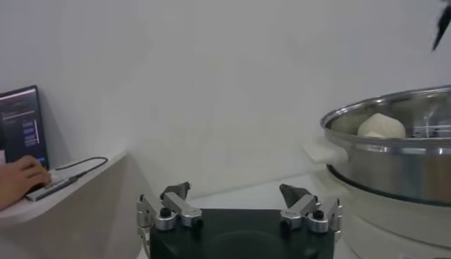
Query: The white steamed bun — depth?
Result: about 40.5 centimeters
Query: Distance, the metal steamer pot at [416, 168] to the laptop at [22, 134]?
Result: about 91.9 centimeters
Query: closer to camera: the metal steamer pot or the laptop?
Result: the metal steamer pot
